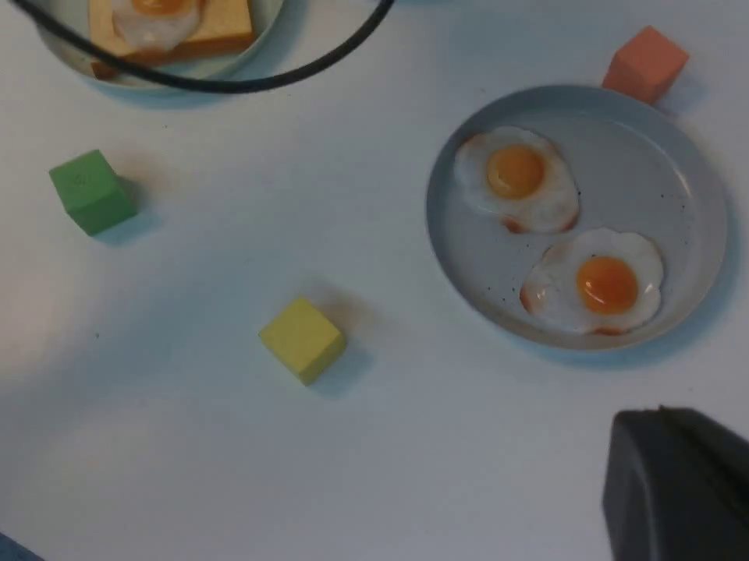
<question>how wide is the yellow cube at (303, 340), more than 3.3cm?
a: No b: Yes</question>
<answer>b: Yes</answer>
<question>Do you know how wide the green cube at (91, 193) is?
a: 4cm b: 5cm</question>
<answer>a: 4cm</answer>
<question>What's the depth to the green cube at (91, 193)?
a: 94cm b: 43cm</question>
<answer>b: 43cm</answer>
